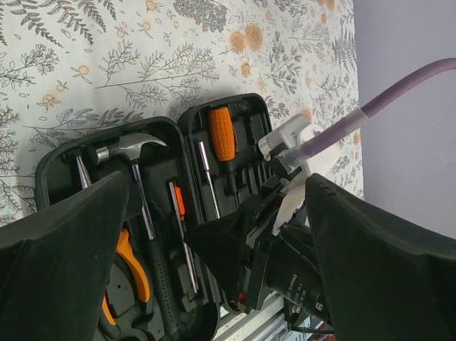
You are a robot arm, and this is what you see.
claw tip to the black case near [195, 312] distance = 11.5 inches
the orange handle near [220, 117] offset from fingertips along pointing direction = 7.3 inches
the hammer fingertip range = 7.1 inches
